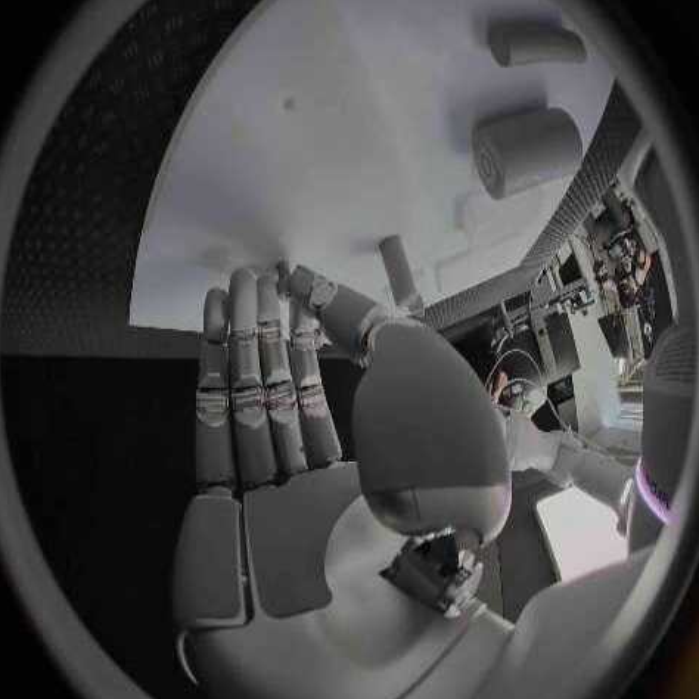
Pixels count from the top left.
What distance is point x=502, y=195 from the camera at? Report lengths in m.
Answer:
Estimated at 0.070 m.
How much distance separates the camera from point x=440, y=213? Report lengths in m.
Answer:
About 0.126 m.
distance from camera to point x=431, y=155? Report lengths in m.
Answer:
Approximately 0.081 m.
